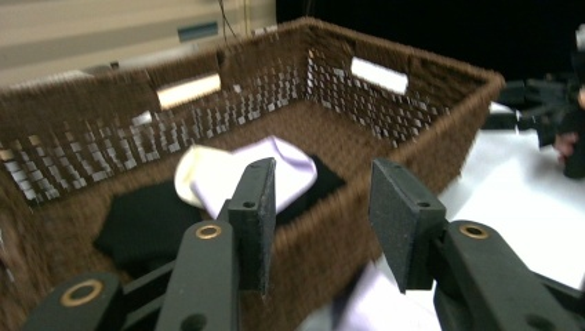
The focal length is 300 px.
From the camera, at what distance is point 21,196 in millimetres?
266

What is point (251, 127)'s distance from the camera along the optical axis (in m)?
0.411

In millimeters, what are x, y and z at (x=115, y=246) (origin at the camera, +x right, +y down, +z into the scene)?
(-144, 65, 241)

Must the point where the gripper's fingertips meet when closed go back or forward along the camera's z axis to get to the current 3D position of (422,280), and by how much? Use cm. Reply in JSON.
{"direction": "back", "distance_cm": 3.6}

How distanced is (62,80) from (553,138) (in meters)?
0.480

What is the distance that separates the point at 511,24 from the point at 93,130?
1279 mm

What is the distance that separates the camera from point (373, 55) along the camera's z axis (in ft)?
1.182

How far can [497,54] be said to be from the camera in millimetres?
1089

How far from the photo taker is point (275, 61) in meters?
0.405

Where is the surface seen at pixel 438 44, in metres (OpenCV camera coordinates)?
(0.605, -0.505, 1.242)

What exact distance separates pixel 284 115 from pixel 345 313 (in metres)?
0.289

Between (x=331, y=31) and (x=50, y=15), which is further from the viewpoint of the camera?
(x=50, y=15)

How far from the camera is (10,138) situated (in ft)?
0.835

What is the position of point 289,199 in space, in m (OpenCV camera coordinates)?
(-0.004, 0.031, 0.273)

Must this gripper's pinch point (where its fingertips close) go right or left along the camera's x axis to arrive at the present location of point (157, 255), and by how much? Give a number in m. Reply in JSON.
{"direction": "left", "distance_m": 0.116}

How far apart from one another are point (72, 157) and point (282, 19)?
1480 millimetres

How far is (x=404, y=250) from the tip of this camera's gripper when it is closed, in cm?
4.3

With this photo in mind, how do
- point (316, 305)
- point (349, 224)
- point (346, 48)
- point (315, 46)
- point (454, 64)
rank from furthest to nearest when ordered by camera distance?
point (315, 46)
point (346, 48)
point (454, 64)
point (316, 305)
point (349, 224)

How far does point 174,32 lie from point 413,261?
1603 millimetres

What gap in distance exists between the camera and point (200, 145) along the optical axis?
14.88 inches

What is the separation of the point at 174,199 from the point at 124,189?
6.7cm

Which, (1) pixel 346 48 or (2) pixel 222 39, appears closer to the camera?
(1) pixel 346 48

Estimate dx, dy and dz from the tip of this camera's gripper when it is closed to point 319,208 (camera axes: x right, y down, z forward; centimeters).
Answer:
(0.4, 1.5, 3.9)

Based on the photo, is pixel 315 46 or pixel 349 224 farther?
pixel 315 46

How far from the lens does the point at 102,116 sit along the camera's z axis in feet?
0.964

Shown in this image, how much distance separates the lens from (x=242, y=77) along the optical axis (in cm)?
38.2

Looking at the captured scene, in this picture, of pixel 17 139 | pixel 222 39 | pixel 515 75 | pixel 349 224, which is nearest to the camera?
pixel 349 224
